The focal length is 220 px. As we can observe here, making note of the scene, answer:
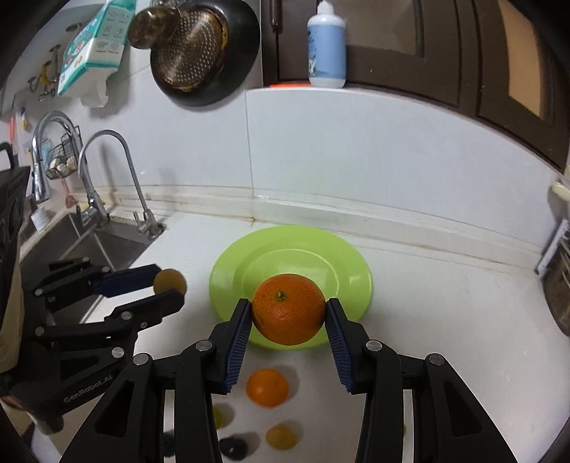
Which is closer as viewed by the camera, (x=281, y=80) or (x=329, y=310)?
(x=329, y=310)

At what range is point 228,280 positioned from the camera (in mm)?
290

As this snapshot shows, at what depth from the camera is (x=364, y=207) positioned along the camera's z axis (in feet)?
1.187

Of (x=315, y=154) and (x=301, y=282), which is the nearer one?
(x=301, y=282)

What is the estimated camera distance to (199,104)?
30.3 centimetres

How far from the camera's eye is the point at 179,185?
446 mm

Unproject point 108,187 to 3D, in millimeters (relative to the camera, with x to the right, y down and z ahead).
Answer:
(-587, -186, 523)

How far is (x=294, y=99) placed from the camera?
0.281 m

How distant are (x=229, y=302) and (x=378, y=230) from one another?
27.3 centimetres

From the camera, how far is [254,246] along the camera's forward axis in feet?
1.120

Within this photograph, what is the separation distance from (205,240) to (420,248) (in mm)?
398

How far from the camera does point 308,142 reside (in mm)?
321

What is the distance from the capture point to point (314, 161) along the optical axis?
13.37 inches

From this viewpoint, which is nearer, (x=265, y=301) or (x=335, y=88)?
(x=265, y=301)

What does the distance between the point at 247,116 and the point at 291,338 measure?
34.2cm

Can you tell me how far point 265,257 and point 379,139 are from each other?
9.99 inches

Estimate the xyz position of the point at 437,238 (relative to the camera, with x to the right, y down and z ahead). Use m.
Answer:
(0.274, -0.012, 0.336)

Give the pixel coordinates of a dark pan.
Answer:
[200, 52]
